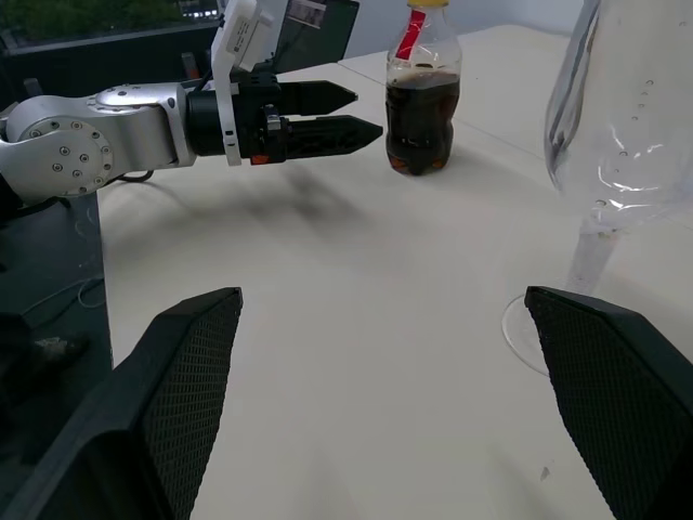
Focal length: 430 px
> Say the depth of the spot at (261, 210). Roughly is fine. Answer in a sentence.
Seen from the camera, the spot at (261, 210) lies at a depth of 38 cm.
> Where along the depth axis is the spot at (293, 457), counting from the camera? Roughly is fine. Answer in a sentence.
The depth of the spot at (293, 457) is 20 cm.
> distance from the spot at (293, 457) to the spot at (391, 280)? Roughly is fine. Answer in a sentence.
The distance from the spot at (293, 457) to the spot at (391, 280) is 13 cm.
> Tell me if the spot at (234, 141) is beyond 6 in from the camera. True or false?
true
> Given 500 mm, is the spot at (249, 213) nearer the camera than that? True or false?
true
